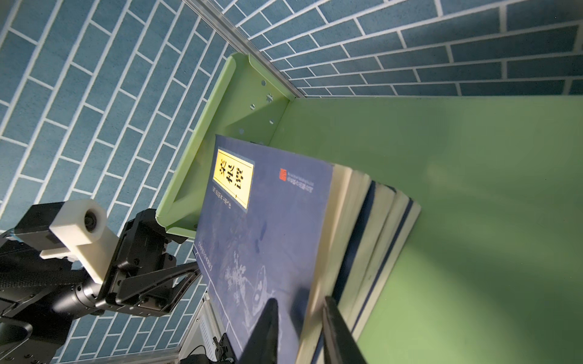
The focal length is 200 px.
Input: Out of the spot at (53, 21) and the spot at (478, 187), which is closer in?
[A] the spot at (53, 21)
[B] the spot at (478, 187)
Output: B
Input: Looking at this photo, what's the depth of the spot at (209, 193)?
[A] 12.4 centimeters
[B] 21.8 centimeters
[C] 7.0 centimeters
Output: B
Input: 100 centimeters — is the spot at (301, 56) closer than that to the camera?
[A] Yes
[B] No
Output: A
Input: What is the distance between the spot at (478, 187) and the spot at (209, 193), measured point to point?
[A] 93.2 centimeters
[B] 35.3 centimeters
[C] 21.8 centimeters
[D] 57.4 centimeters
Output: C
